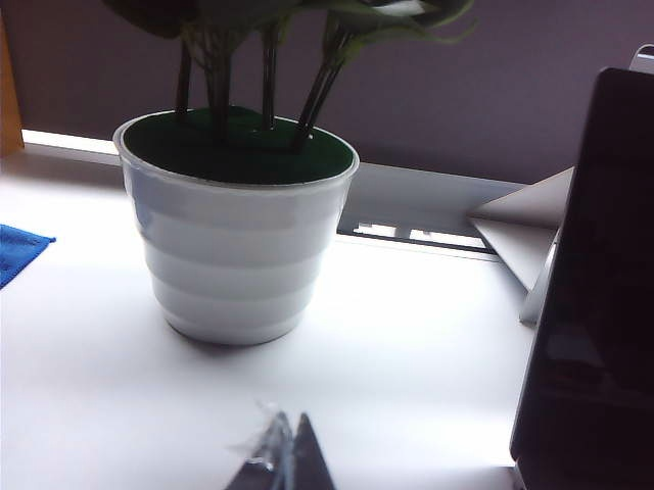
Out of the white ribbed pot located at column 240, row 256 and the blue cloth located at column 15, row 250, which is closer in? white ribbed pot
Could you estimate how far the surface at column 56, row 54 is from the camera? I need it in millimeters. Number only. 541
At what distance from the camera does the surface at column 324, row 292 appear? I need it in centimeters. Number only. 40.9
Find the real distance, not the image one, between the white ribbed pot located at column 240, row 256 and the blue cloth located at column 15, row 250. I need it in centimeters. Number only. 24.1
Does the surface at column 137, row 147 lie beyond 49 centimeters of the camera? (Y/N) N
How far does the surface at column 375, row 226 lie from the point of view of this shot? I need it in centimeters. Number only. 54.2
